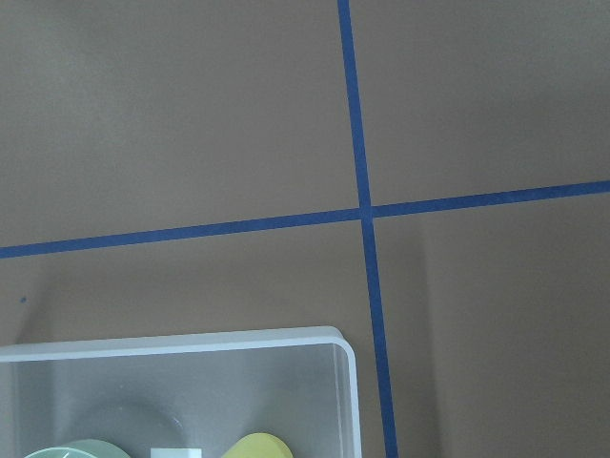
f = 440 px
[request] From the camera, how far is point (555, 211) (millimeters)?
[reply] Close to 366 mm.
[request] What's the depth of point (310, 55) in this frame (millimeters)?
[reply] Looks like 391 mm.
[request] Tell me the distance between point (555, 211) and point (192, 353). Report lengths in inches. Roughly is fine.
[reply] Looks like 13 in.
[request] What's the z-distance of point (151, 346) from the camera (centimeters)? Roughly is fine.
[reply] I'd say 38 cm.
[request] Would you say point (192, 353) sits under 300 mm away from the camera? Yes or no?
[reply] No
